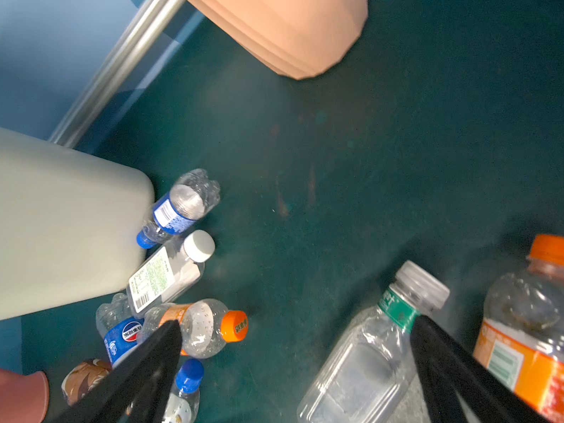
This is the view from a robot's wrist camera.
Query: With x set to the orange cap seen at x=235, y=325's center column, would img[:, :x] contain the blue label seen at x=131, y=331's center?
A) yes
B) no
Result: A) yes
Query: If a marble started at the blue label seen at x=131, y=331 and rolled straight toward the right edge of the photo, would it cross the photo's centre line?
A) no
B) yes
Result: B) yes
